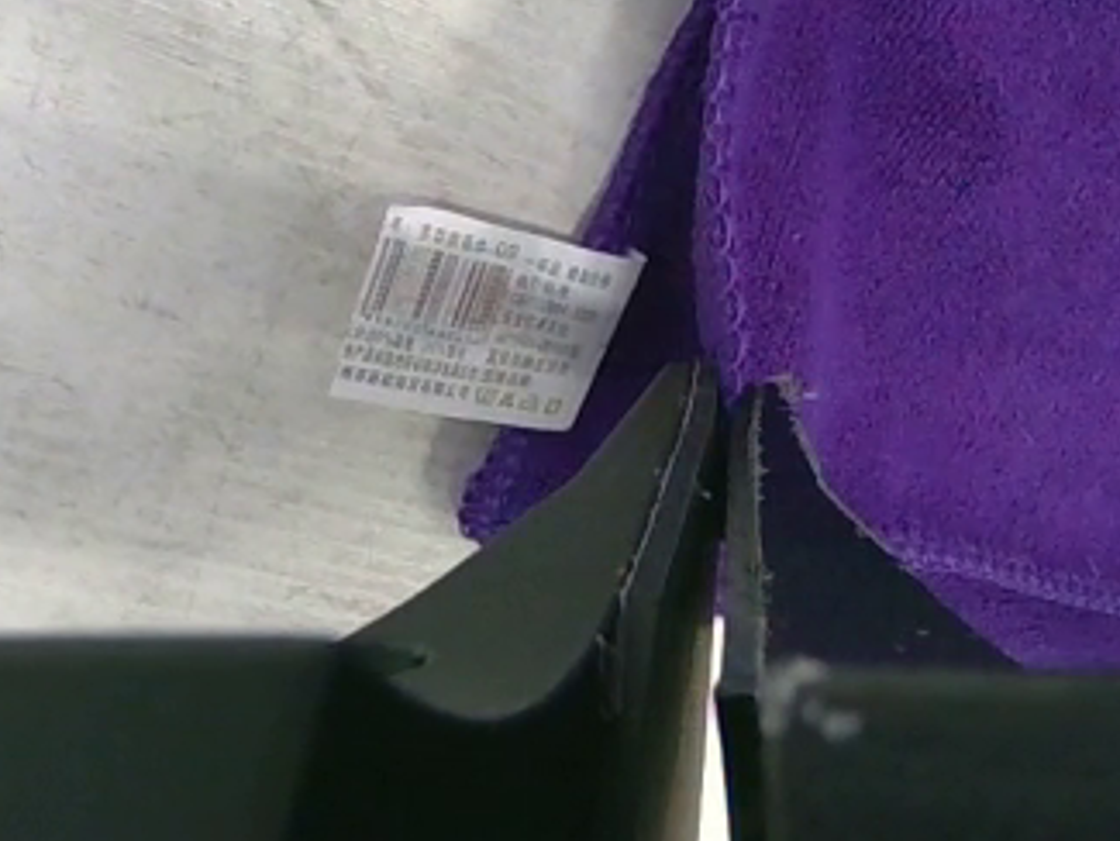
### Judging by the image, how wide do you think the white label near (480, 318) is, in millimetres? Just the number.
31

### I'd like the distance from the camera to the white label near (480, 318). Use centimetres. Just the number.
16.2

